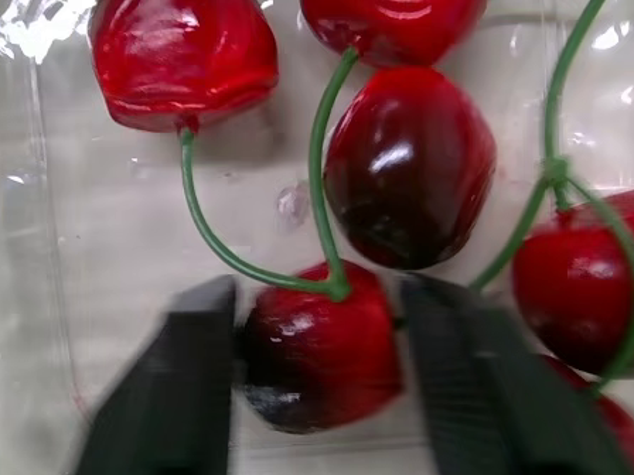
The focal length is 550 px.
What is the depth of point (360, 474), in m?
0.11
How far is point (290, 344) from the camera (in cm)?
8.9
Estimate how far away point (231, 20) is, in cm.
8.6
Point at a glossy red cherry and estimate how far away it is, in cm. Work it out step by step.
Position in the image: (183, 44)
Opposite edges: (92, 52), (268, 28)
Apparent span = √((268 − 92)² + (52 − 28)²) = 178 px
Real span ≈ 2.9 cm
Distance = focal length × real span ÷ apparent span = 550 × 2.9 ÷ 178 = 9.0 cm
